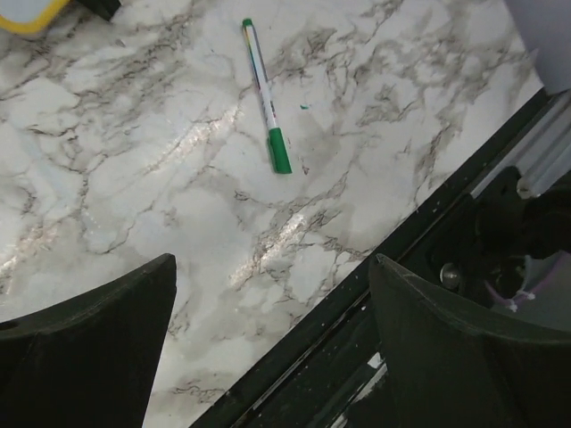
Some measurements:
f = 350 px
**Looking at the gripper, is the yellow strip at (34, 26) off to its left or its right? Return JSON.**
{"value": "left"}

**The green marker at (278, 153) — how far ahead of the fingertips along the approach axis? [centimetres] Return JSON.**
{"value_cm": 16.1}

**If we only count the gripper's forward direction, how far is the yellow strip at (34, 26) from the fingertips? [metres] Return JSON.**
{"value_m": 0.151}

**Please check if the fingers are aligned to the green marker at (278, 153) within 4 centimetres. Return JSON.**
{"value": false}

